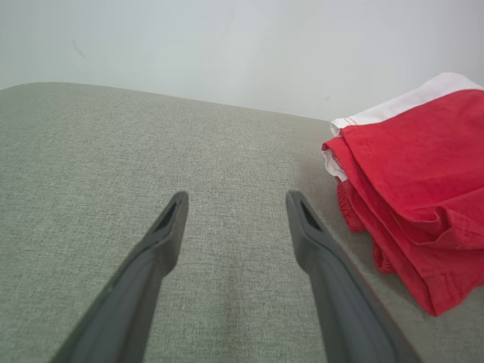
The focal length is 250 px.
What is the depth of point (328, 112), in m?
0.61
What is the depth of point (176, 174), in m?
0.22
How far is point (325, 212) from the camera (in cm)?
21.7
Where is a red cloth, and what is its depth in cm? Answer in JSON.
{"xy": [448, 193], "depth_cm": 17.0}
